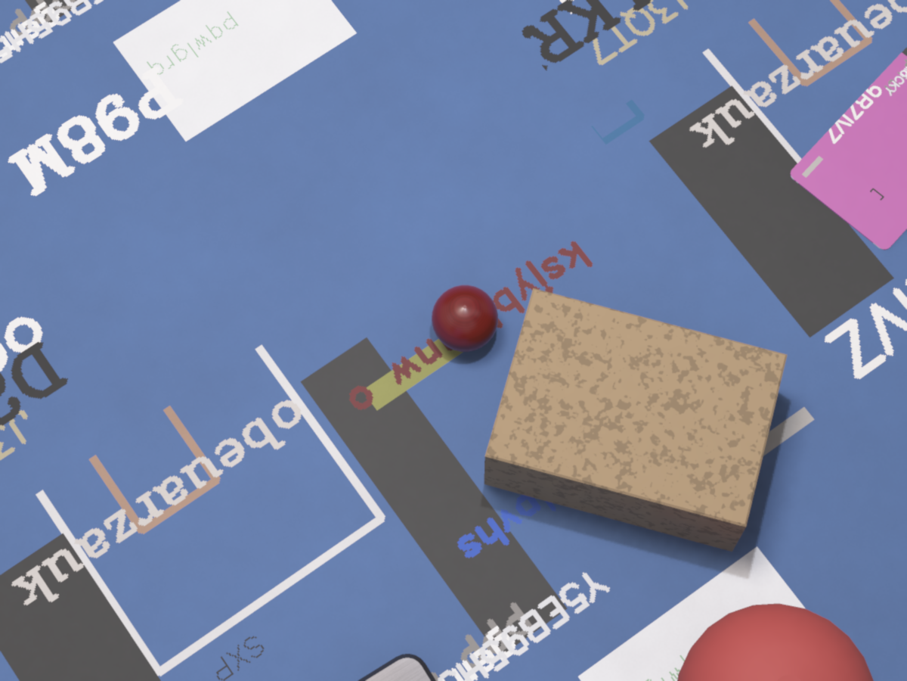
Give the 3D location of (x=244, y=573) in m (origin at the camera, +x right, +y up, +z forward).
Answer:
(-0.085, -0.094, 0.801)

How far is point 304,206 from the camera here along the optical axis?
0.85 m

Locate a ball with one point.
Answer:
(465,318)

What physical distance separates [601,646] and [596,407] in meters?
0.10

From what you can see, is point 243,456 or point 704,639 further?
point 243,456

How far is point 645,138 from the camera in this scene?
86.3 centimetres

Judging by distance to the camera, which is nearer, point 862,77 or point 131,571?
point 131,571

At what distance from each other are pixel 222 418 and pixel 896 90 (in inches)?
12.89

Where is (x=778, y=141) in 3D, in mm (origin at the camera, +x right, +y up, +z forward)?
(142, 87, 862)

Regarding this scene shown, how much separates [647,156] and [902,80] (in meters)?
0.12

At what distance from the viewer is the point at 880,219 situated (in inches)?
33.42

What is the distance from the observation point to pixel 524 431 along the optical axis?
0.77 meters

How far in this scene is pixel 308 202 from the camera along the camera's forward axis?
854mm

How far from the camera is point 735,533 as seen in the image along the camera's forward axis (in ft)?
2.54

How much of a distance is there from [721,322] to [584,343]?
7.9 cm

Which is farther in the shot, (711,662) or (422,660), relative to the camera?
(422,660)

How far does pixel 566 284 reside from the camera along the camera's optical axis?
0.84 meters

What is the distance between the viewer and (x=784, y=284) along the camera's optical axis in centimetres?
84.0
